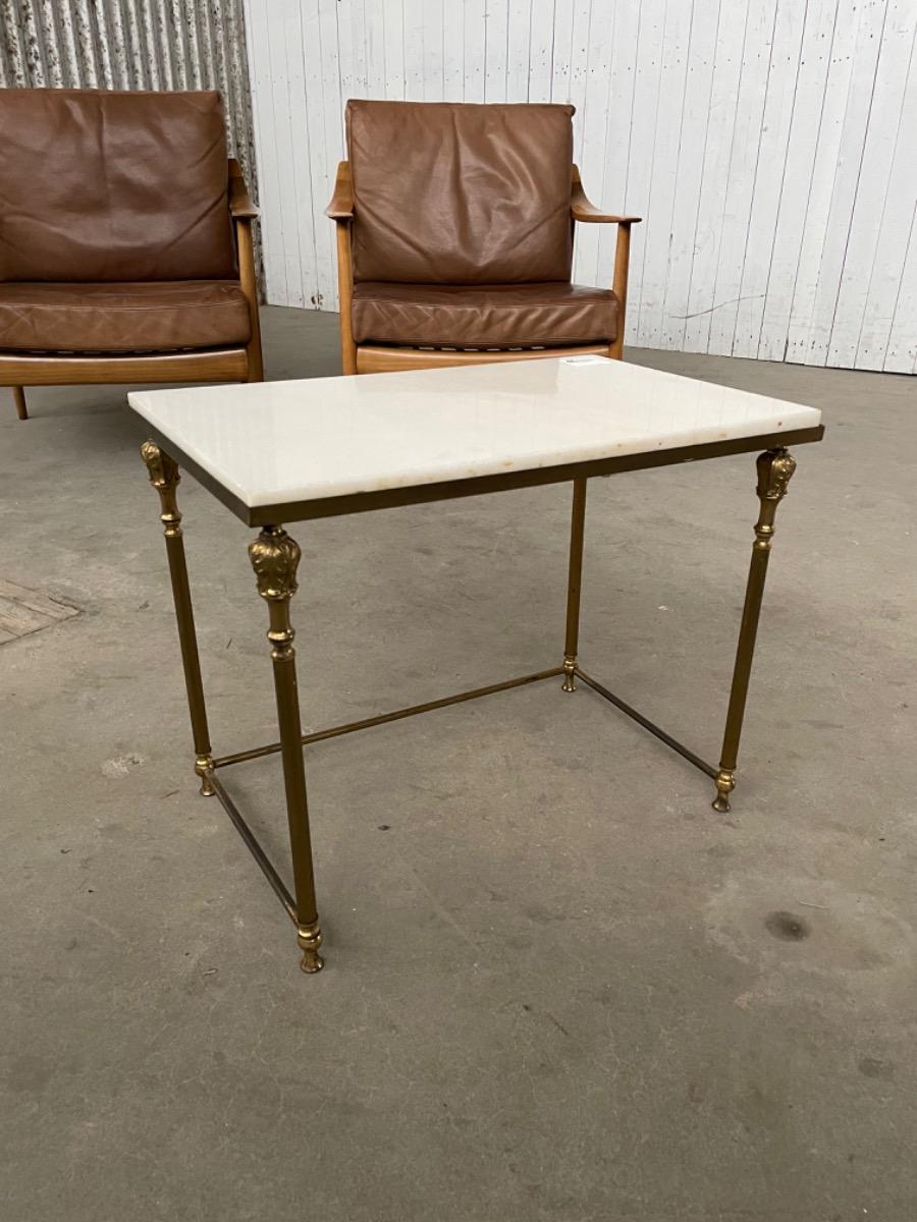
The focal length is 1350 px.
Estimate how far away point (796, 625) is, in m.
2.154
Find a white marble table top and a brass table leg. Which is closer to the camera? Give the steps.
White marble table top: pixel (446, 426), depth ~ 143.3 cm
Brass table leg: pixel (281, 633), depth ~ 128.3 cm
Compare the depths: 128.3 < 143.3
Closer: brass table leg
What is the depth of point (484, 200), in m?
3.096
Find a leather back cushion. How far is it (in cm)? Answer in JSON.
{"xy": [460, 191], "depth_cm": 309.6}
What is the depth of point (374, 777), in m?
1.725
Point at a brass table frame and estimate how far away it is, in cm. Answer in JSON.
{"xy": [282, 655], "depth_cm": 129.6}
